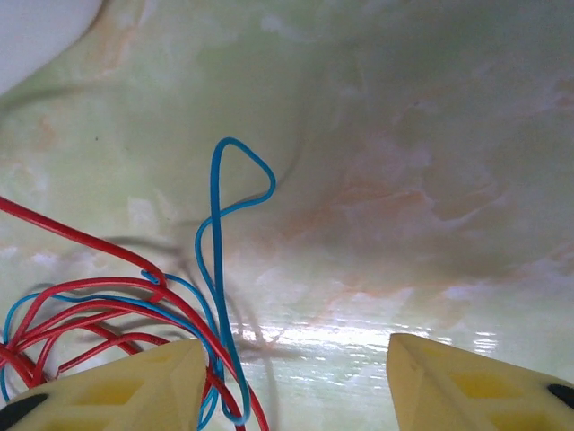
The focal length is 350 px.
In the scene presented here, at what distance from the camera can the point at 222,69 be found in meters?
0.12

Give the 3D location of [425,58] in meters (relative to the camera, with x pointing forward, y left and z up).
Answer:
(0.107, -0.042, 0.049)

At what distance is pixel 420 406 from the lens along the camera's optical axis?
68 millimetres

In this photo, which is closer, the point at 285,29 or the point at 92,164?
the point at 285,29

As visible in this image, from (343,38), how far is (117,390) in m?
0.12

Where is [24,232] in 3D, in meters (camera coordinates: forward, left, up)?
(0.160, 0.123, -0.007)

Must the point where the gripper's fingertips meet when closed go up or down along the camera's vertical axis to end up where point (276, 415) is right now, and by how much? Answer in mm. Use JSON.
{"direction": "down", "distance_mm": 45}

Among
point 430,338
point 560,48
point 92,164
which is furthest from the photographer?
point 92,164

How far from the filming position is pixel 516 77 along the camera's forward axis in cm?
10.2

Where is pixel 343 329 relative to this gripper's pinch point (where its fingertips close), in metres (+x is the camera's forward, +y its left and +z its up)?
(0.036, -0.018, -0.005)

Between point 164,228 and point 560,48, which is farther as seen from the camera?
point 164,228

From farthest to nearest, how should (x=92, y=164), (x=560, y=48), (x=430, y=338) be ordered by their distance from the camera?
(x=92, y=164) > (x=430, y=338) > (x=560, y=48)

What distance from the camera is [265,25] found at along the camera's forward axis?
0.12 metres

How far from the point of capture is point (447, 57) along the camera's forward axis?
10.5 centimetres

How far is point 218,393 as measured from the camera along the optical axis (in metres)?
0.14

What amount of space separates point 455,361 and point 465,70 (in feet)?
0.27

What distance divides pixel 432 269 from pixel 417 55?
6.9cm

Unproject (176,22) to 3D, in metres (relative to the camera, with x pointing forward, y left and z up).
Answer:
(0.125, 0.041, 0.070)

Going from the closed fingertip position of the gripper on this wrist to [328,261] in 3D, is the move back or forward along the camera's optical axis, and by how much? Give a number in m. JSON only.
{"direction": "forward", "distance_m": 0.033}

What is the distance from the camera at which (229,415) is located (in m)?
0.14

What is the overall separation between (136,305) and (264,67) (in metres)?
0.11

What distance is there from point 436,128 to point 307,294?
0.07m

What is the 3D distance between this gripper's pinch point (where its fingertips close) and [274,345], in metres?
0.05

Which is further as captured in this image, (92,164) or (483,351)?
(92,164)

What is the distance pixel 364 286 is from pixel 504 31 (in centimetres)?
9.0

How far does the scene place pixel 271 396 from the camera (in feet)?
0.46

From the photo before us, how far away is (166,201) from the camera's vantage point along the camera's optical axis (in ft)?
0.45
